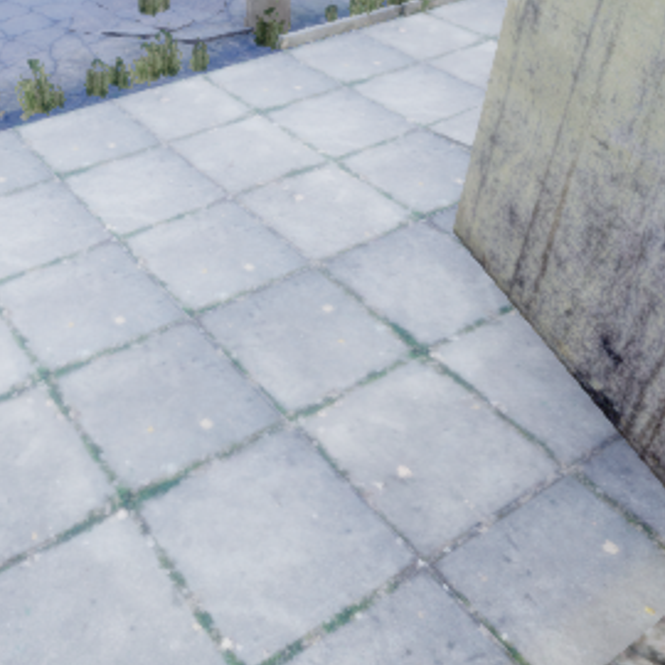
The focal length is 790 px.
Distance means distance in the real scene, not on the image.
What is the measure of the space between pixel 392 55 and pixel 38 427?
18.6 ft

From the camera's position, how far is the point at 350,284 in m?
5.32

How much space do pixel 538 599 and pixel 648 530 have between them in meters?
0.72

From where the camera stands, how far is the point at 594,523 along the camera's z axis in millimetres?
4179

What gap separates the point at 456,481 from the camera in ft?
13.9

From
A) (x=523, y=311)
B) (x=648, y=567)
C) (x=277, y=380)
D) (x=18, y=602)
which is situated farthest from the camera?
(x=523, y=311)

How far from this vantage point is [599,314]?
14.5 feet

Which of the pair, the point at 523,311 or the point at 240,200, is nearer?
the point at 523,311

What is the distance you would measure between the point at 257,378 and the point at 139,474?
937mm

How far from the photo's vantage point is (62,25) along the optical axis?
323 inches

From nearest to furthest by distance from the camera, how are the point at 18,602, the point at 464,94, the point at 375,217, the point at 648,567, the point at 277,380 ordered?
the point at 18,602, the point at 648,567, the point at 277,380, the point at 375,217, the point at 464,94

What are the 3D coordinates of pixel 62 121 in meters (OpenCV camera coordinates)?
(-2.41, -1.89, 6.60)

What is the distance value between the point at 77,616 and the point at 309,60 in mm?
6105

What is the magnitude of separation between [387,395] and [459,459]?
52 cm

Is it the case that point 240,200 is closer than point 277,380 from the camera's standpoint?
No

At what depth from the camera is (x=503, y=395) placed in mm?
4734

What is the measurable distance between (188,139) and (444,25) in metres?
3.72

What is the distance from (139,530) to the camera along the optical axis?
12.3 feet

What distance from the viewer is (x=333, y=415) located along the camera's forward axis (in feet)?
14.6

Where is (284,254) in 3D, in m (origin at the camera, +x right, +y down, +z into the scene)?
(-0.36, -0.55, 5.48)

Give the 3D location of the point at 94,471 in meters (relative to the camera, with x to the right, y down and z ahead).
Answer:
(-1.23, 0.71, 3.96)

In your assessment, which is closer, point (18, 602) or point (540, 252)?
point (18, 602)

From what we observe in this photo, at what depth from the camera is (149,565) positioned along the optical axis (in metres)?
3.64
